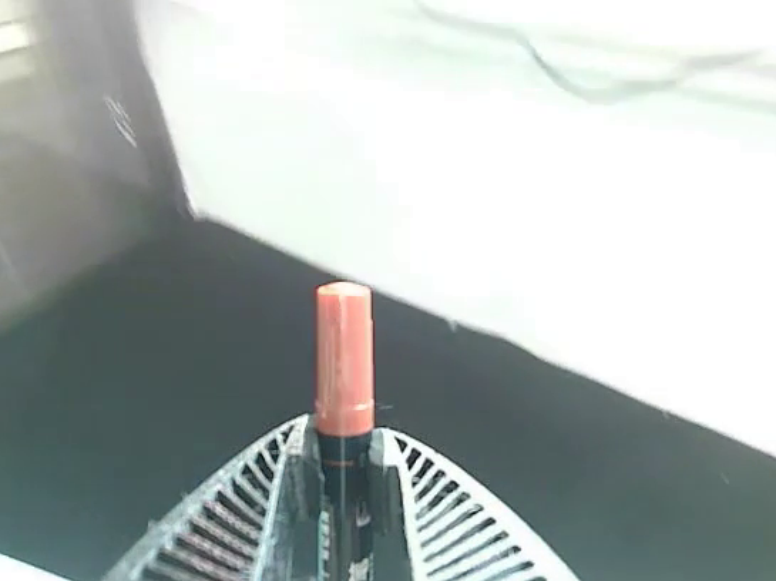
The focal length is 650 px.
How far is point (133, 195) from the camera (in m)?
0.669
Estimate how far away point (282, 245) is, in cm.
71.1
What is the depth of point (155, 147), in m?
0.666
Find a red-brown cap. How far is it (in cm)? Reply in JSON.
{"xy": [345, 349], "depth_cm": 12.6}
